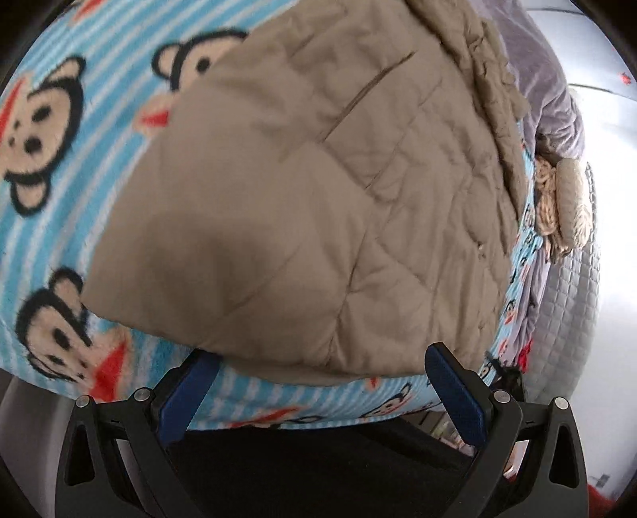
Input: What's the camera depth reading for the spot at (385, 280) in millimeters?
Output: 153 millimetres
Input: When you look at this picture and think about how far things are from the camera, which would you say is nearer, the spot at (288, 201) or the spot at (447, 139)?
Output: The spot at (288, 201)
Input: From where this photo was taken, how far away is the spot at (391, 132) in millimeters?
Output: 136 millimetres
Input: Depth of the spot at (394, 161) from the viewer in millimeters?
Output: 141 millimetres
